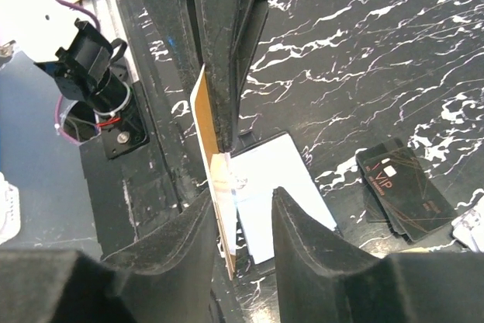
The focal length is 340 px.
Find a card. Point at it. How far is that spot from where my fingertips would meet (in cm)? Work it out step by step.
Where the fingertips would meet: at (243, 192), depth: about 14.9 cm
Card: at (413, 200), depth: about 35.2 cm
Ahead = object depth - fingertip depth = 35.2 - 14.9 = 20.3 cm
Right of the fingertips: about 17.5 cm
Down from the fingertips: about 3.5 cm
Distance = sqrt(ahead^2 + right^2 + down^2) = sqrt(20.3^2 + 17.5^2 + 3.5^2) = 27.0 cm
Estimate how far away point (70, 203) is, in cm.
48.6
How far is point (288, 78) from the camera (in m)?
0.48
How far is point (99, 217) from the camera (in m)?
0.46
